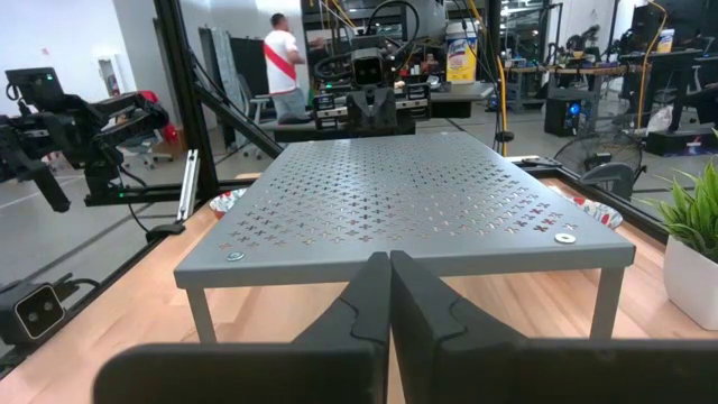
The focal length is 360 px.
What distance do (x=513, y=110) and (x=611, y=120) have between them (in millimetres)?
1661

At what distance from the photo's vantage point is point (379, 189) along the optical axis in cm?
28.1

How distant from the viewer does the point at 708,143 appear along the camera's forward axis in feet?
12.120

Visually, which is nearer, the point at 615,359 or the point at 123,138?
the point at 615,359

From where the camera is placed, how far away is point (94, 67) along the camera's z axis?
4.254 metres

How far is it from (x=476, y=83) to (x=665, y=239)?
3.214ft

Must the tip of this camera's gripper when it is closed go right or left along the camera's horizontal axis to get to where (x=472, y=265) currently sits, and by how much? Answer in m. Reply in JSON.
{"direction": "right", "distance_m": 0.047}

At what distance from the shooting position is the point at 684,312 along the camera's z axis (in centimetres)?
34.5

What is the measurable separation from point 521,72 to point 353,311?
20.590 ft

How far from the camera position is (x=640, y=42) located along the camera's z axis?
3.984m

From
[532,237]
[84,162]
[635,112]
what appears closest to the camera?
[532,237]

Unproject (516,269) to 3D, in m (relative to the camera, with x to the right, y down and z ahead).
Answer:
(0.079, 0.032, 0.180)

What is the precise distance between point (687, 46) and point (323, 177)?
17.108 ft

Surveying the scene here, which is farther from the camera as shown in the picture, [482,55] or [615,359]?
[482,55]

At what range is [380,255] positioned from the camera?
0.102 meters

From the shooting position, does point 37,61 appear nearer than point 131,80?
Yes

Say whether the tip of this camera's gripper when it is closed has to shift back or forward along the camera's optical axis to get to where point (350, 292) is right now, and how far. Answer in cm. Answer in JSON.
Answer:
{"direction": "back", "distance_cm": 3.3}

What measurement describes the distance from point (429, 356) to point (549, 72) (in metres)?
6.125

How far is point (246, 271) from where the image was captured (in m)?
0.184

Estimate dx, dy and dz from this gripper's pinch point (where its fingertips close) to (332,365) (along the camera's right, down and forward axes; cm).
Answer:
(-1.3, -0.3, -7.4)

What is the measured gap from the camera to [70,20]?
4.032m

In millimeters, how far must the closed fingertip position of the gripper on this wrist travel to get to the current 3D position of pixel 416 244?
88

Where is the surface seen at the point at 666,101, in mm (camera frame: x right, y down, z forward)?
(3432, -1139, 3996)

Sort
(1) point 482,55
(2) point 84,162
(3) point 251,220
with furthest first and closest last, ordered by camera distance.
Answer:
(1) point 482,55 > (2) point 84,162 > (3) point 251,220

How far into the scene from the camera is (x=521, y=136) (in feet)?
16.109

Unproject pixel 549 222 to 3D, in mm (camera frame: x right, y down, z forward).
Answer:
(108, 10, 203)

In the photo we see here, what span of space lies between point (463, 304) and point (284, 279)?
12.8 cm
